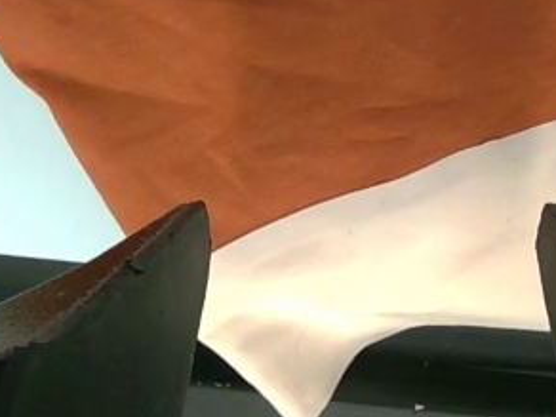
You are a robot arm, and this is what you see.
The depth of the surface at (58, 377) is 88 mm.
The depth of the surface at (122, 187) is 222 mm.
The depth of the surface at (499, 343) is 249 mm.
